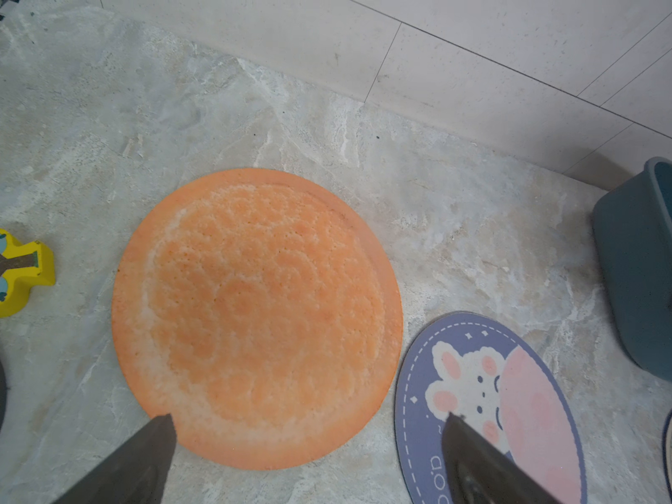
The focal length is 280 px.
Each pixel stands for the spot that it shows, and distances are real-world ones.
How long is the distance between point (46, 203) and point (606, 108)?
595 mm

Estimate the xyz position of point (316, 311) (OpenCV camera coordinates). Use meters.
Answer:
(-0.015, 0.042, 0.209)

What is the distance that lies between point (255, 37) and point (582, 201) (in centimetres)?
45.1

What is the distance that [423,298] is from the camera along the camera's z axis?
25.5 centimetres

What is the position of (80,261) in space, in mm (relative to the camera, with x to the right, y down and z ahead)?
(-169, 6, 172)

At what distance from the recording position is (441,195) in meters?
0.317

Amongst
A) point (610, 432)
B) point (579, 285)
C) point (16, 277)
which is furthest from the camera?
point (579, 285)

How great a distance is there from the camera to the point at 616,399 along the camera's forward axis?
0.938 feet

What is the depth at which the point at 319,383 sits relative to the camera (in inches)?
7.52

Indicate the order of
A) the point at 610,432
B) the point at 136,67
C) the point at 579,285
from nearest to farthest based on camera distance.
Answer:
the point at 136,67 → the point at 610,432 → the point at 579,285

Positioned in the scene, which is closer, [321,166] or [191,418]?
[191,418]

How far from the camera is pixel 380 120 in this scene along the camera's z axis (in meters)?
0.338

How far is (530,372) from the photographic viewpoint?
0.863 ft

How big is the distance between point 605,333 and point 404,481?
27.1cm

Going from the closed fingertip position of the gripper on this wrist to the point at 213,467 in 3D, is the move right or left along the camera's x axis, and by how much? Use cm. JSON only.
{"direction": "left", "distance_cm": 6.4}

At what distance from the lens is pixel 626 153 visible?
0.441 metres

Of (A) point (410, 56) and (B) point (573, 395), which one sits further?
(A) point (410, 56)

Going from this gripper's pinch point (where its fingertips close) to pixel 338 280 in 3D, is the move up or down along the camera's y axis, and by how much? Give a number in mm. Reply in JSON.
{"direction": "up", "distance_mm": 31}

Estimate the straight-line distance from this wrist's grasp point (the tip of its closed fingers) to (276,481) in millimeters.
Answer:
109

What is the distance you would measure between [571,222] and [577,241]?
0.025 metres

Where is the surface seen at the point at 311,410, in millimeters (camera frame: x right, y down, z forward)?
(-17, 99, 184)

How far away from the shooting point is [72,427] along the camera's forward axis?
140 millimetres

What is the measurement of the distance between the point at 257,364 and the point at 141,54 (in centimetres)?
28.6

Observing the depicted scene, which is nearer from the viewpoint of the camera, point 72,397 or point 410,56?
point 72,397

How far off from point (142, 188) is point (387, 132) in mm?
255

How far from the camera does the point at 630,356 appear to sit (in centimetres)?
31.5

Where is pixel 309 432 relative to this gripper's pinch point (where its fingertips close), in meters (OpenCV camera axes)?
(-0.009, 0.057, 0.086)
